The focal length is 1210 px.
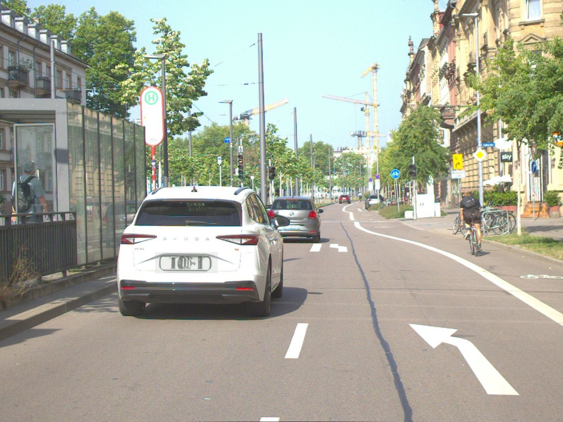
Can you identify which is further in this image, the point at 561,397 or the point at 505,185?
the point at 505,185

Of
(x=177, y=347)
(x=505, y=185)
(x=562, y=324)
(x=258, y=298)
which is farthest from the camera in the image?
(x=505, y=185)

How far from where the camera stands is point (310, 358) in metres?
11.1

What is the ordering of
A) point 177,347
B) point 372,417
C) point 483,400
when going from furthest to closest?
point 177,347, point 483,400, point 372,417

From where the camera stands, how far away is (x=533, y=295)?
60.2ft

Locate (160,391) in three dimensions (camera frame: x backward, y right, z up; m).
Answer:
(-9.27, -0.93, -1.38)

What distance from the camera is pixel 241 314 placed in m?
13.1

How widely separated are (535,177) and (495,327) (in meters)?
50.4

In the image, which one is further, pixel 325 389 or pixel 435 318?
pixel 435 318

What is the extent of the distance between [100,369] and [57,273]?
646cm

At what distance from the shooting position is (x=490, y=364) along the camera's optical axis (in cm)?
1082

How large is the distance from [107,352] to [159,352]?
0.49 m

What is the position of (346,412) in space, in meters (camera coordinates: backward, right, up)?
(-8.38, 0.45, -1.39)

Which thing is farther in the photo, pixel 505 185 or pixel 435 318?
pixel 505 185

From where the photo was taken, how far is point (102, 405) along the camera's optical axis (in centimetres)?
874

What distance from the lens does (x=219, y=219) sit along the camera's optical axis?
1344 cm

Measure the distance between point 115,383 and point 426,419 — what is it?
8.98 ft

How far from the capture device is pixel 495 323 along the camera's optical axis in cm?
1451

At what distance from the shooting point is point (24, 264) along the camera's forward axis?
14.9 metres

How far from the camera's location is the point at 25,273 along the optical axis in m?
14.9

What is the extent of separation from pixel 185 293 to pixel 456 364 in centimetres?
354

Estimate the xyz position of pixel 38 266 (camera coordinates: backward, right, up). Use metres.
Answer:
(-15.49, -3.12, -0.71)

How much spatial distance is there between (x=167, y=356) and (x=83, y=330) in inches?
91.1
